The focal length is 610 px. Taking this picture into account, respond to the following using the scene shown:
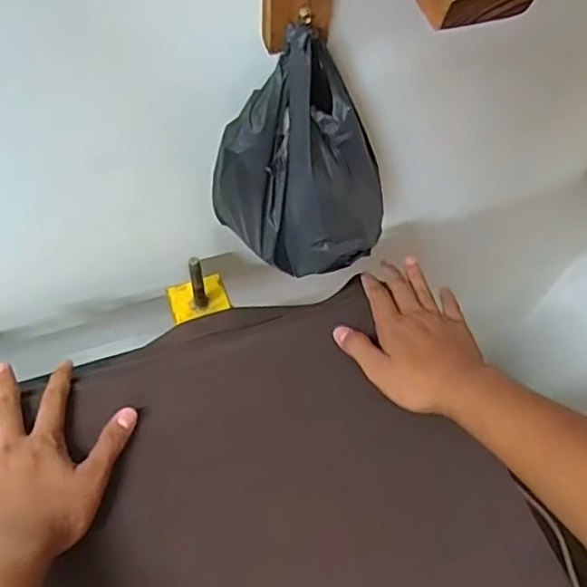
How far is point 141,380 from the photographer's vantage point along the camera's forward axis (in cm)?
57.1

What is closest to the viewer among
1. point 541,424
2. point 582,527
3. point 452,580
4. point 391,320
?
point 582,527

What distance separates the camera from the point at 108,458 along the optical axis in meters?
0.507

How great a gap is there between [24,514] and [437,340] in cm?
35.5

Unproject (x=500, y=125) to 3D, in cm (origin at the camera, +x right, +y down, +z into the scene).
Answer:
(26.3, -21.4, 78.2)

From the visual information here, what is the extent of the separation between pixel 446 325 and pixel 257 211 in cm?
20.1

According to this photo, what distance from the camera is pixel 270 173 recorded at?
0.511 meters

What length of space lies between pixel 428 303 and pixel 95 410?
1.064ft

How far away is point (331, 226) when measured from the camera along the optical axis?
0.523 m

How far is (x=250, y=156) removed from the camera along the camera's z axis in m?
0.499

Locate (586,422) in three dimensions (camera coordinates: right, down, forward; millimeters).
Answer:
(198, 87, 414)

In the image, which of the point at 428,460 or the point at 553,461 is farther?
the point at 428,460

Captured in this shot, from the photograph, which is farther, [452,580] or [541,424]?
[452,580]

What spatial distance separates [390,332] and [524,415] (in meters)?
0.156

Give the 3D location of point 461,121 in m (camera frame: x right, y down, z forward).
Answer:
(0.212, -0.217, 0.775)

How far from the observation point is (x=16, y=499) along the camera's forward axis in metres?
0.454

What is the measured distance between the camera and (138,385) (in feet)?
1.856

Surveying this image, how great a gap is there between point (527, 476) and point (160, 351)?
0.346 metres

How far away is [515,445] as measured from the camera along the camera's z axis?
43.2 cm

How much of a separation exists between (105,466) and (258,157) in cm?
28.2

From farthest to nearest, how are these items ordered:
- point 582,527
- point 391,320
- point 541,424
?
point 391,320 → point 541,424 → point 582,527

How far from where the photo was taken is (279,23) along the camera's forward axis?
17.86 inches

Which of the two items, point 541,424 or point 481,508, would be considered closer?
point 541,424
